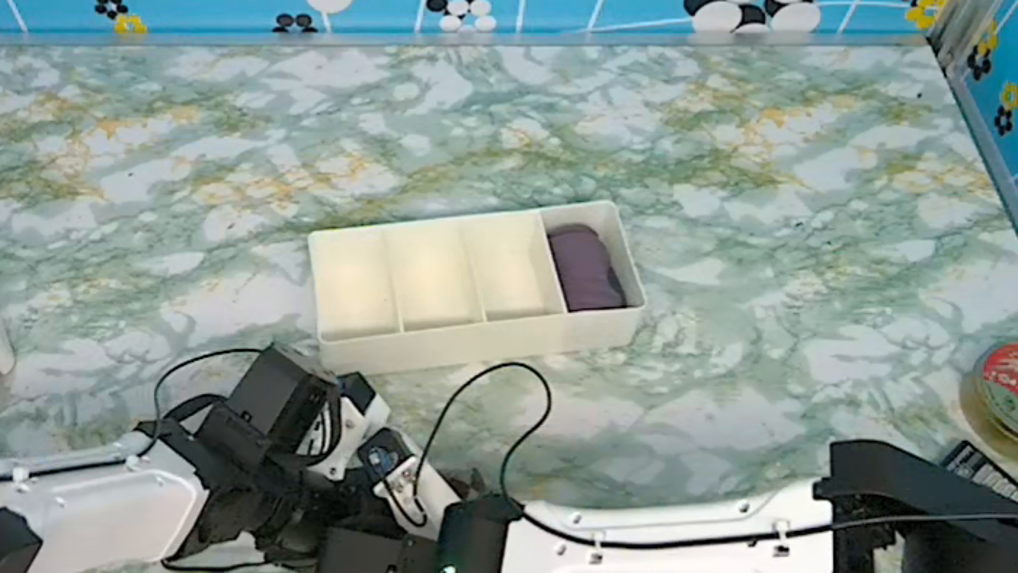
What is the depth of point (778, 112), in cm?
116.1
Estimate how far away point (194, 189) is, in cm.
109.7
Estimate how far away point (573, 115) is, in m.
1.161
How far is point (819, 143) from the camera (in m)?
1.136
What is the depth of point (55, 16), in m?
1.253
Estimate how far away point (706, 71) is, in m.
1.203
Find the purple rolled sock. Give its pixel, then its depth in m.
(585, 268), 0.970 m
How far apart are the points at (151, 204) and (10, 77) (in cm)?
24.9
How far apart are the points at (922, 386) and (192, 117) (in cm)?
75.4
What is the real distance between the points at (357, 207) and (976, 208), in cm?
62.5
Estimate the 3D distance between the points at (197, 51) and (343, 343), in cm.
44.1
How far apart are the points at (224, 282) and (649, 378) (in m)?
0.403
